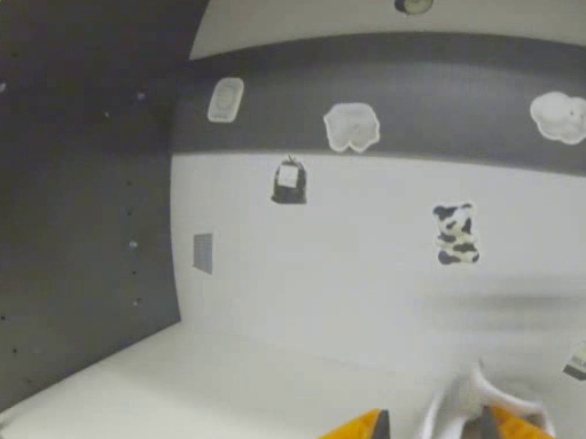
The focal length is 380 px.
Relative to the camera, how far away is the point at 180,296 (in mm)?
411

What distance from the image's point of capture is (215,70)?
35.3 cm

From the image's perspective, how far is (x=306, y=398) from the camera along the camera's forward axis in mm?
273

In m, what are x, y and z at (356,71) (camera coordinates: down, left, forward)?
(-0.143, -0.043, 0.287)

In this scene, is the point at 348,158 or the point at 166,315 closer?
the point at 348,158

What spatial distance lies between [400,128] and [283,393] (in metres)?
0.264

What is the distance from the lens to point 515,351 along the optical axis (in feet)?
0.778

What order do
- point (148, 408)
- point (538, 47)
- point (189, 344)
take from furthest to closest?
point (189, 344) > point (148, 408) > point (538, 47)

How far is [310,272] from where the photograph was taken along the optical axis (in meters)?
0.323

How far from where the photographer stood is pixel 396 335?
0.946 feet

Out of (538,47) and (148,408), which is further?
(148,408)

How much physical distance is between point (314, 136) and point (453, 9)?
0.566ft

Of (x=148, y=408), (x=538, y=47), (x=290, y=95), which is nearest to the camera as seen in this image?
(x=538, y=47)

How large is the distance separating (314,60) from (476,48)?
139mm

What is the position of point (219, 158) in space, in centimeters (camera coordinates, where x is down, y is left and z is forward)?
(-6.7, 7.6, 35.7)

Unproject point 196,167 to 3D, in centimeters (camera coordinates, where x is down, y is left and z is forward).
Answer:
(-6.1, 10.3, 37.2)

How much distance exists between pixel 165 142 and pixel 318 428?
339mm

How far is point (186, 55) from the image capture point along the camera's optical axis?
370 millimetres

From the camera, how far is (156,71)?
34.1cm

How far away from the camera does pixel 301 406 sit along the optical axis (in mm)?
260

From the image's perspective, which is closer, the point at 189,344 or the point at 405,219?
the point at 405,219

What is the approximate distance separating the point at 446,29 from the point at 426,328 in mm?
287

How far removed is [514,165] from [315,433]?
269 millimetres
